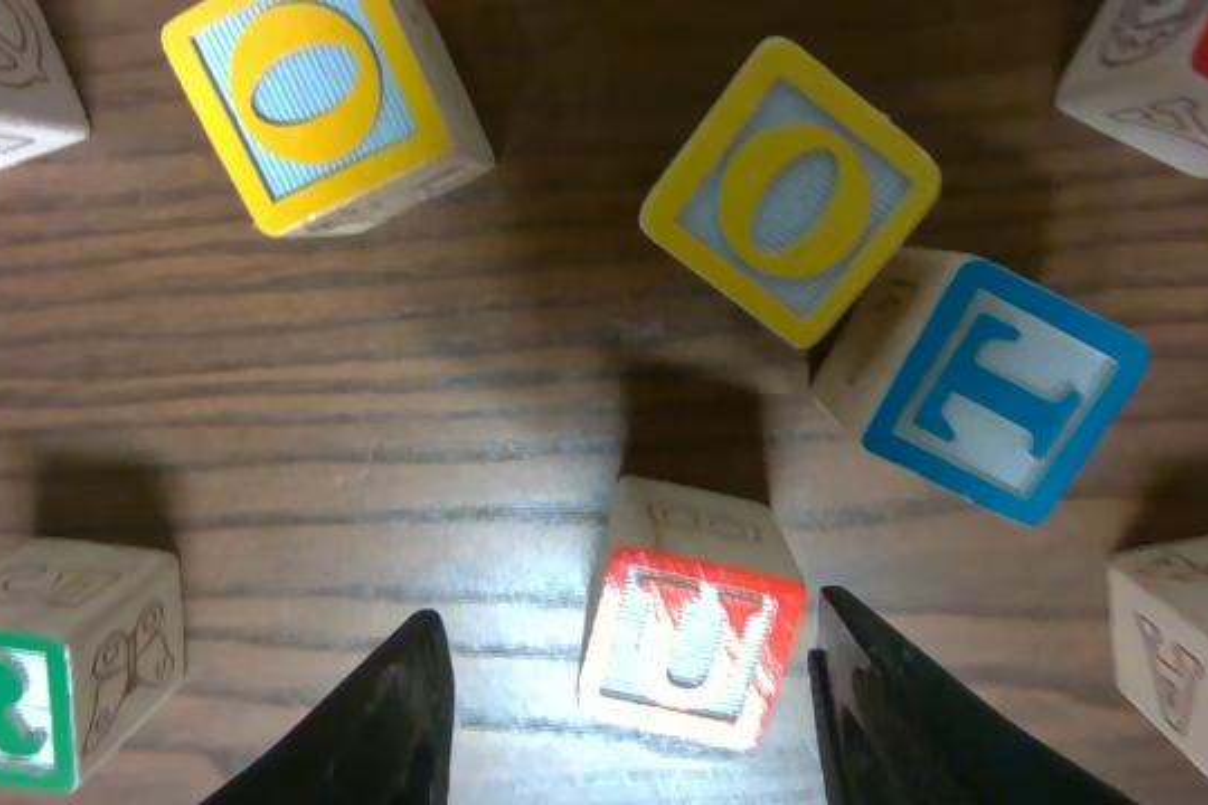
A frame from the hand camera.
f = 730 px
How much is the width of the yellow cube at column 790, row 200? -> around 30 mm
